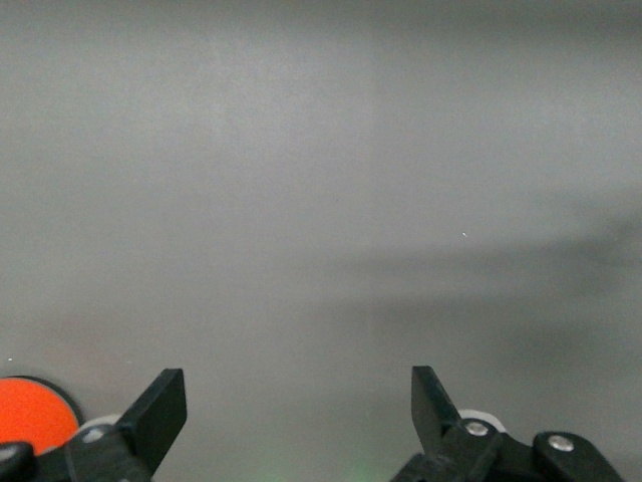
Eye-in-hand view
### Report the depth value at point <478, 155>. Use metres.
I'd estimate 0.546 metres.

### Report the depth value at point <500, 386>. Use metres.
I'd estimate 0.618 metres.

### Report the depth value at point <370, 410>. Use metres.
I'd estimate 0.625 metres.

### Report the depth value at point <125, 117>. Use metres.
I'd estimate 0.534 metres.

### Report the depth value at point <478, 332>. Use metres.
I'd estimate 0.600 metres.

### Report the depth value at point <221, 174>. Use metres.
I'd estimate 0.550 metres.

